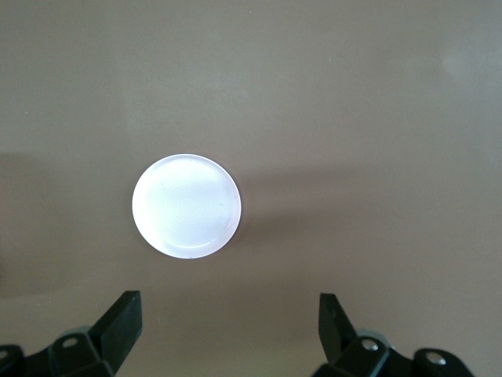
From the tips of the fingers, how far is it to the pink plate at x=186, y=206 in millimetres? Reply in plain English.
It's 388 mm.
